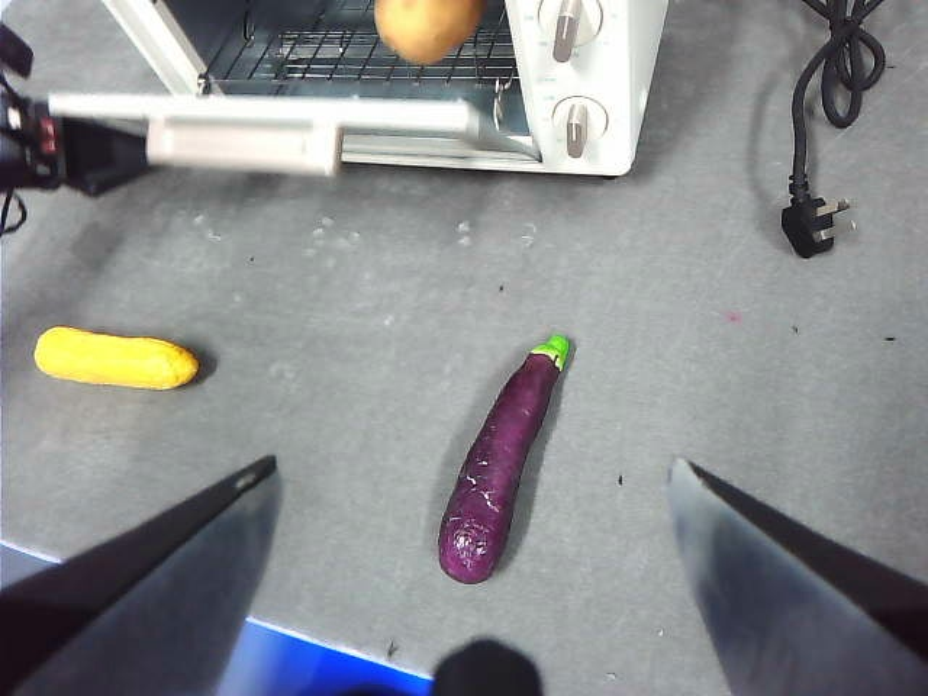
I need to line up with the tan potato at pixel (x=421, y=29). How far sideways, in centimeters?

Taken left-right from the claw, the tan potato at pixel (x=421, y=29) is located 3.1 cm left.

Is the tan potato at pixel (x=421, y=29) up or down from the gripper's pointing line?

To aim directly at the tan potato at pixel (x=421, y=29), the end effector must shift, in its own frame, up.

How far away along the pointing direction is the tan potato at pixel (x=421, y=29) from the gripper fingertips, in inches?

The gripper's remaining advance to be level with the tan potato at pixel (x=421, y=29) is 12.2 in.

